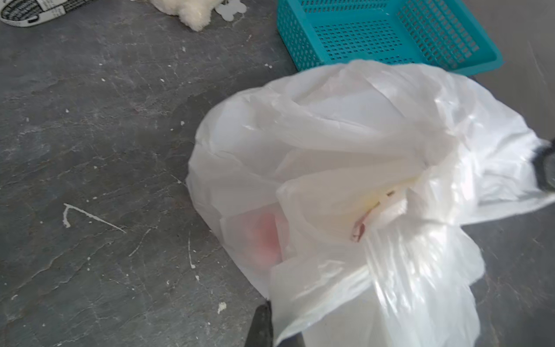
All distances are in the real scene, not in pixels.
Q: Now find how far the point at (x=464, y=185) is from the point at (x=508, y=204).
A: 4 centimeters.
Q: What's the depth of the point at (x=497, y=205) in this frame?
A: 13 centimeters.
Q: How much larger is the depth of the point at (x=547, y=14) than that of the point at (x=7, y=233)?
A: 28 centimeters.
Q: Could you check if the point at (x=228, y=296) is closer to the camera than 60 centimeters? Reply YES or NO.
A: YES.
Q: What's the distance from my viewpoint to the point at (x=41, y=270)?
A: 29 centimeters.
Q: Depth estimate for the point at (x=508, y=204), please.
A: 13 centimeters.
